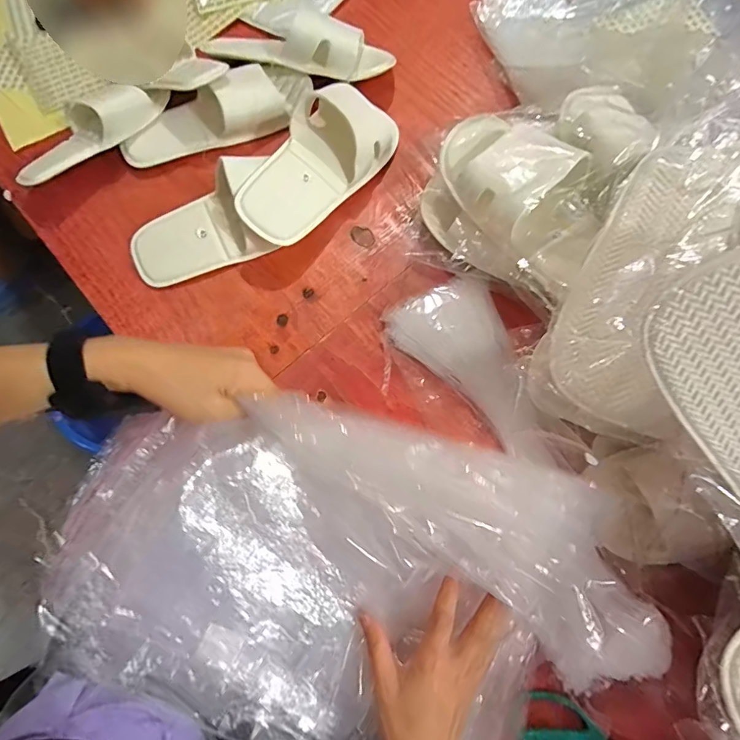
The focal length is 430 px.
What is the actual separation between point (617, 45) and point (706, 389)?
1.399 ft

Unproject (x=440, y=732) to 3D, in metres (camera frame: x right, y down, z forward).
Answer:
(0.056, 0.286, 0.340)

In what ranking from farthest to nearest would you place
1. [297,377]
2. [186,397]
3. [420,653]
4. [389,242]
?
[389,242], [297,377], [420,653], [186,397]

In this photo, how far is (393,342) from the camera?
503mm

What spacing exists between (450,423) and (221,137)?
481 mm

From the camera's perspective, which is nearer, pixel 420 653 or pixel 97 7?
pixel 420 653

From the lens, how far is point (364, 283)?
536 millimetres

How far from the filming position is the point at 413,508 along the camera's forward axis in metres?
0.371

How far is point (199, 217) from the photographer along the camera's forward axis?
1.769ft

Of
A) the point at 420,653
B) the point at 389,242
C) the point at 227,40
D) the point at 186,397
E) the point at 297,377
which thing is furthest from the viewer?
the point at 227,40

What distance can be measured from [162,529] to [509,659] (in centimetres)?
34.1

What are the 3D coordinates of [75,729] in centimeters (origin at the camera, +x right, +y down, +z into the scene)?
(-22.8, 27.8, 33.3)

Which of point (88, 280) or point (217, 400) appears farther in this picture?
point (88, 280)

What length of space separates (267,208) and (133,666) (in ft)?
1.521

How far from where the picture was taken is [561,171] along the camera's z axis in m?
0.440

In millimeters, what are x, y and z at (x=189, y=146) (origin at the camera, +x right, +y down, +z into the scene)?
(-246, -305, 588)

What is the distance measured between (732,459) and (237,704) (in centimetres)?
43.7

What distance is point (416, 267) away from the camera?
53.5 centimetres

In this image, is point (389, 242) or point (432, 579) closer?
point (432, 579)

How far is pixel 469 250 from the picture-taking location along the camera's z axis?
48.9 centimetres

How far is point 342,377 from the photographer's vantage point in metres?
0.500

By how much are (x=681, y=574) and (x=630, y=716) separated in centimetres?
13.9

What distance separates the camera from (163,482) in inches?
14.58
